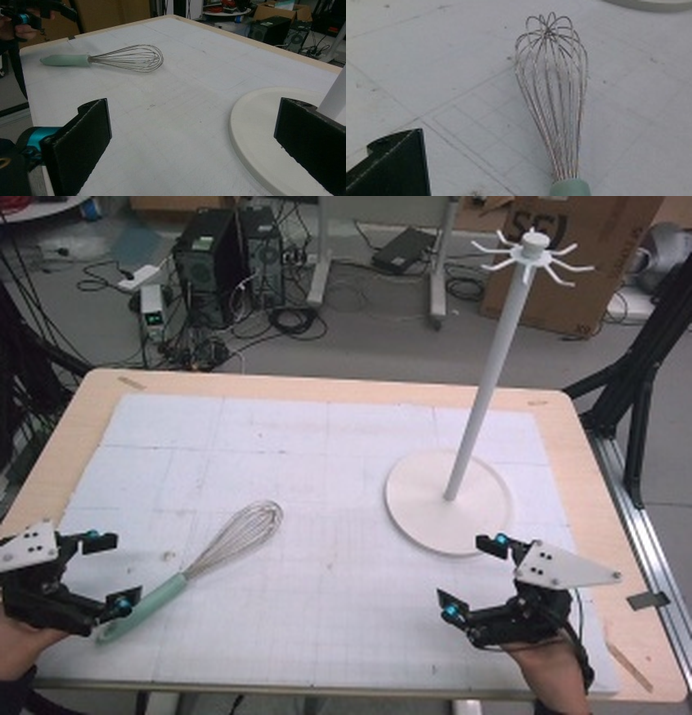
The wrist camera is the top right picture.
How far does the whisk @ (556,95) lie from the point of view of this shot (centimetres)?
Around 26.9cm.

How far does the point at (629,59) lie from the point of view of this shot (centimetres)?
Around 32.5cm.

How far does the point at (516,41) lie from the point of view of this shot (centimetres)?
Around 33.4cm.

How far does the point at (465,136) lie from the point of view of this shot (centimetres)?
Around 22.7cm.

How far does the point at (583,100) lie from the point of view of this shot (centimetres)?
Around 26.2cm.

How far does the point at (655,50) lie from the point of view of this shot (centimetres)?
Around 34.4cm.

